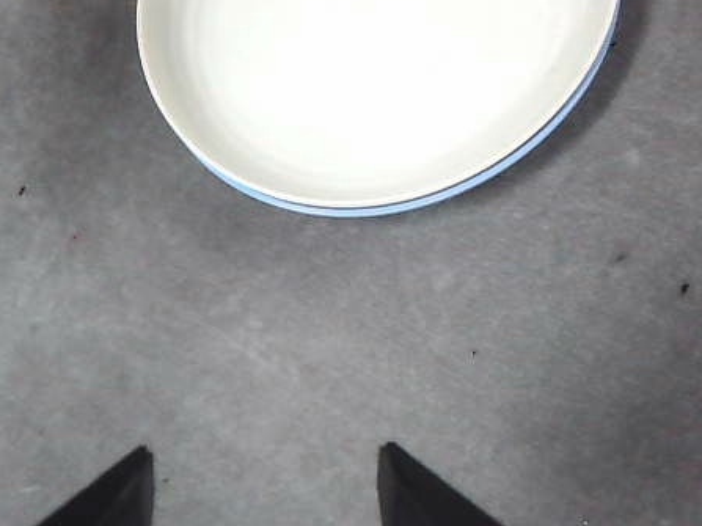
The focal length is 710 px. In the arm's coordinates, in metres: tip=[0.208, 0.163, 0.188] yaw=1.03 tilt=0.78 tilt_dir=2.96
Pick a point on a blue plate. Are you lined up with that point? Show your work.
Blue plate: pixel (383, 208)
Spot straight below the gripper: (402, 517)
Error right in the picture ≈ 0.002 m
Error up in the picture ≈ 0.120 m
Picture right, in the arm's axes = (cos(yaw), sin(yaw)) = (cos(1.03), sin(1.03)) = (0.515, 0.857)
Picture up, in the arm's axes = (-sin(yaw), cos(yaw)) = (-0.857, 0.515)
Move = error right * picture right + error up * picture up = 0.002 * (0.515, 0.857) + 0.120 * (-0.857, 0.515) = (-0.102, 0.064) m
Target = tip + move = (0.208, 0.163) + (-0.102, 0.064) = (0.106, 0.227) m
Length of the move = sqrt((-0.102)^2 + 0.064^2) = 0.120 m
Lined up (within 0.02 m)? 0.120 >= 0.02, so no
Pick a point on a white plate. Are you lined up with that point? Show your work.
White plate: pixel (376, 52)
Spot straight below the gripper: (402, 517)
Error right in the picture ≈ 0.002 m
Error up in the picture ≈ 0.198 m
Picture right, in the arm's axes = (cos(yaw), sin(yaw)) = (cos(1.03), sin(1.03)) = (0.515, 0.857)
Picture up, in the arm's axes = (-sin(yaw), cos(yaw)) = (-0.857, 0.515)
Move = error right * picture right + error up * picture up = 0.002 * (0.515, 0.857) + 0.198 * (-0.857, 0.515) = (-0.169, 0.104) m
Target = tip + move = (0.208, 0.163) + (-0.169, 0.104) = (0.039, 0.267) m
Length of the move = sqrt((-0.169)^2 + 0.104^2) = 0.198 m
Lined up (within 0.02 m)? 0.198 >= 0.02, so no
